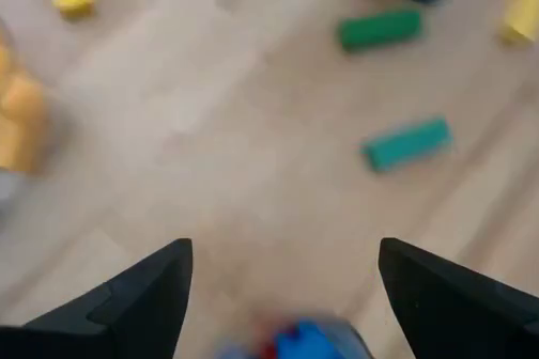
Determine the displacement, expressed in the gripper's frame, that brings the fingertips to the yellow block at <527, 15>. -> 9.5 inches right, 4.1 inches up and 10.0 inches forward
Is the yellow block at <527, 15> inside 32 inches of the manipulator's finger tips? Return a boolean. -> True
